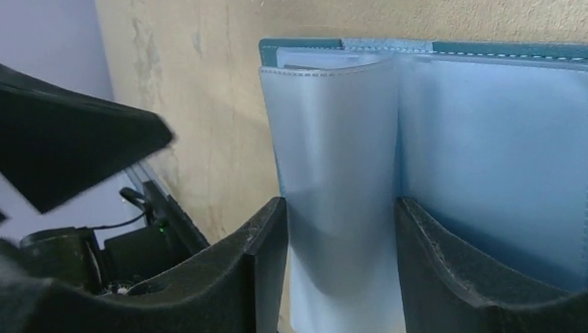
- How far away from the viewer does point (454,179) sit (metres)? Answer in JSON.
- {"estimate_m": 0.117}
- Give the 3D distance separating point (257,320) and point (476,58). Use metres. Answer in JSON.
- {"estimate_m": 0.081}
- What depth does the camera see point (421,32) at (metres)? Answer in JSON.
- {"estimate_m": 0.126}
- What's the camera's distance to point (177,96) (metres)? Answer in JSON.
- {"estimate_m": 0.356}
